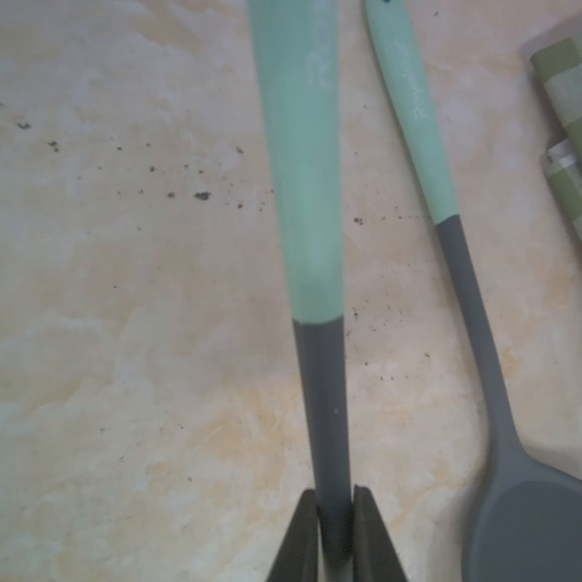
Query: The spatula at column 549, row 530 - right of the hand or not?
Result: Yes.
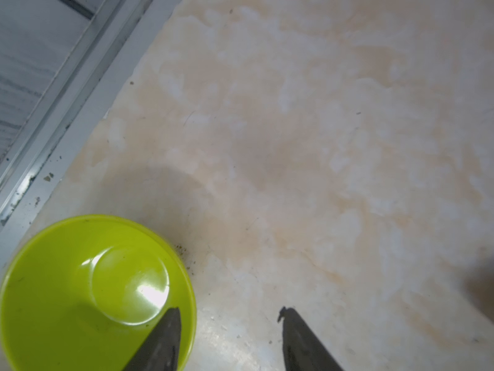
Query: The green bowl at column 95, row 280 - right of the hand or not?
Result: No.
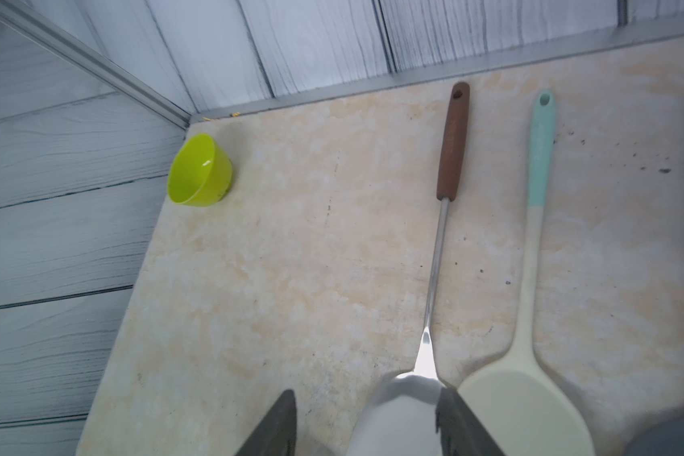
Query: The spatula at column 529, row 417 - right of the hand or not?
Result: Yes.
